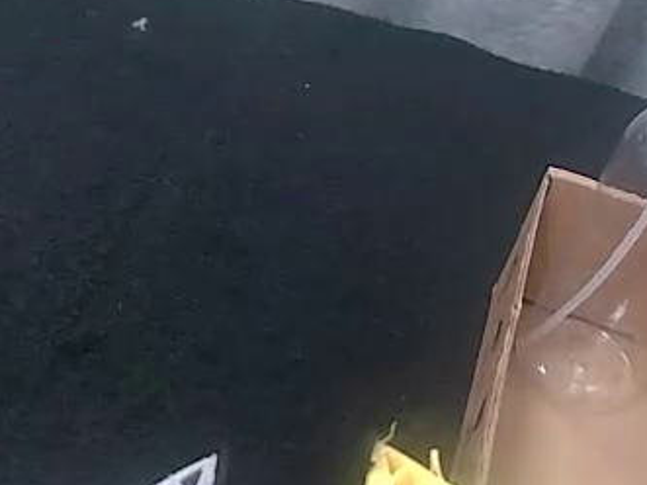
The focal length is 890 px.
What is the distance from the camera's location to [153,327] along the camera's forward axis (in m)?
0.288

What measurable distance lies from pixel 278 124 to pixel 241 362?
140 mm

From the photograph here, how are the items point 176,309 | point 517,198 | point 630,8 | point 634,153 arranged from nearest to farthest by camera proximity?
1. point 634,153
2. point 176,309
3. point 517,198
4. point 630,8

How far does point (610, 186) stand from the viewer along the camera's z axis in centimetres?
25.3

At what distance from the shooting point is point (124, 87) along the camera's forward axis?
0.391 meters

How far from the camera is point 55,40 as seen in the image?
40.9cm

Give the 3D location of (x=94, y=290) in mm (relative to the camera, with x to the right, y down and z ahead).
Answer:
(-76, 16, 297)

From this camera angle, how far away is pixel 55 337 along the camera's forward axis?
0.278m

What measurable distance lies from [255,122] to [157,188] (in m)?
0.065

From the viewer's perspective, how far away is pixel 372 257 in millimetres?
334

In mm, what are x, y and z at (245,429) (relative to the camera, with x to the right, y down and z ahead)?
(-24, 56, 263)

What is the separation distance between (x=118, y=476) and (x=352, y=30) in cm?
29.0

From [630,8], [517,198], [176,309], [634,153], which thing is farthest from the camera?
[630,8]

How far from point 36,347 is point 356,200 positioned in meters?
0.142

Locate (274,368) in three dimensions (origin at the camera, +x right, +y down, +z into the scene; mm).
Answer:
(-16, 41, 283)

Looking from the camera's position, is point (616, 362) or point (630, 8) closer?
point (616, 362)

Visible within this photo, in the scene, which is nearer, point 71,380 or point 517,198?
point 71,380

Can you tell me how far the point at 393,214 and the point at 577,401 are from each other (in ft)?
0.362

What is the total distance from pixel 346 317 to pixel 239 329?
3.9cm

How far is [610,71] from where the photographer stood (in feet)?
2.037

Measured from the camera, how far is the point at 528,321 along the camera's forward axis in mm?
293

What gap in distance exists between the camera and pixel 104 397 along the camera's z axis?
0.863ft

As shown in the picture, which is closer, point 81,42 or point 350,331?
point 350,331
